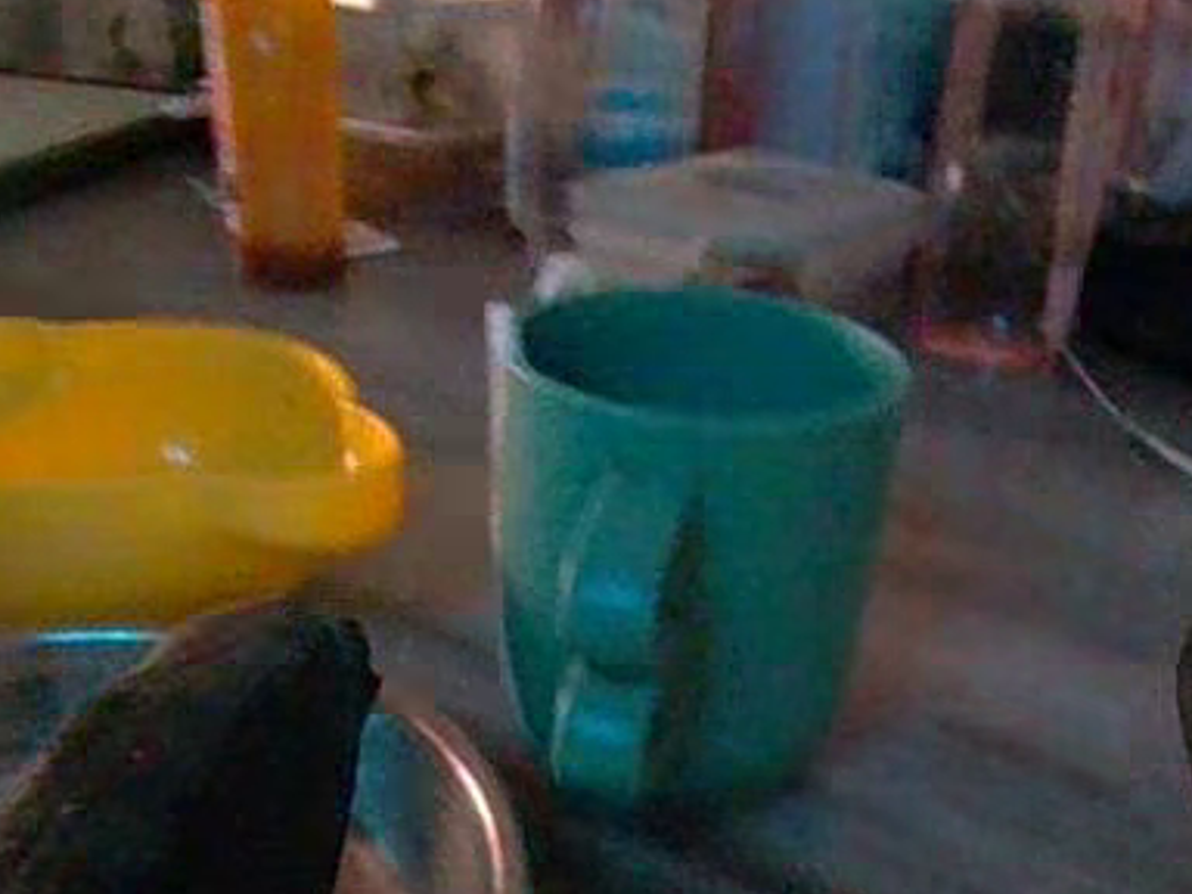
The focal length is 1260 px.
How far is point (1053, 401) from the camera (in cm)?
48.8
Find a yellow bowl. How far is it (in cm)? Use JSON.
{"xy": [4, 498], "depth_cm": 24.0}
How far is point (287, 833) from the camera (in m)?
0.080
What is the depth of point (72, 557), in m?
0.247
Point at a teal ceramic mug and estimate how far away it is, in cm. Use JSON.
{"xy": [693, 442], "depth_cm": 20.1}
